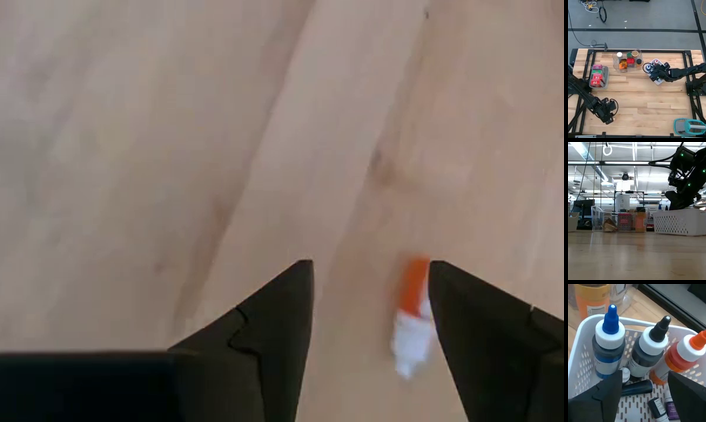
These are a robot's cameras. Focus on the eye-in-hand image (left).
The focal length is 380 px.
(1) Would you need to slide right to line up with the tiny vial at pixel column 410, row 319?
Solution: Yes.
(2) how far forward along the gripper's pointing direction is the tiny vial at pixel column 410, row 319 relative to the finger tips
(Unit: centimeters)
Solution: Roughly 4.0 centimeters.
